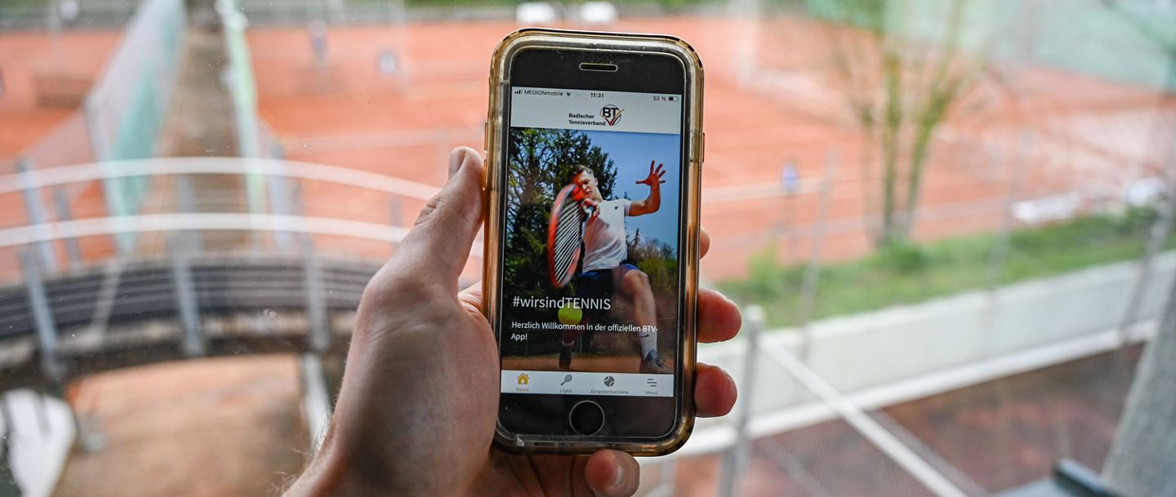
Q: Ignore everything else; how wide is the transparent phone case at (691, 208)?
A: 2.8 in
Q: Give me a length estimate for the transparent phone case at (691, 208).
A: 5.5 in
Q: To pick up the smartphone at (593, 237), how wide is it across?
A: 2.7 in
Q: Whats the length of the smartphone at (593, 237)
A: 5.5 in
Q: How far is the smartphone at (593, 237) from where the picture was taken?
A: 12.8 in
